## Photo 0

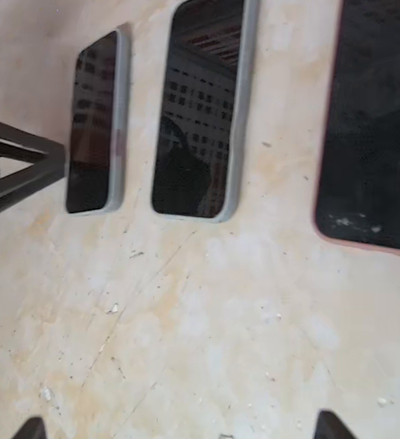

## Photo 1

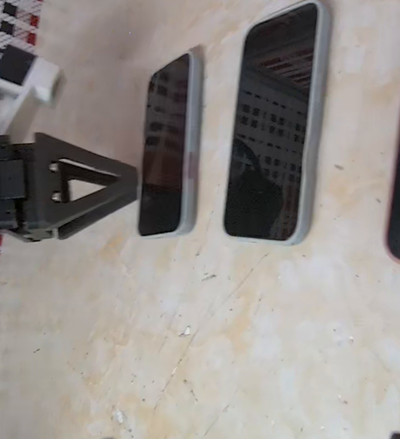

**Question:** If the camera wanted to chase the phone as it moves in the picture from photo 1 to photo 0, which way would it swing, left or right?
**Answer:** left

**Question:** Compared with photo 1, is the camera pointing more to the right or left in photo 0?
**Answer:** right

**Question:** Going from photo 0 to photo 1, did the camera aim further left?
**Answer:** yes

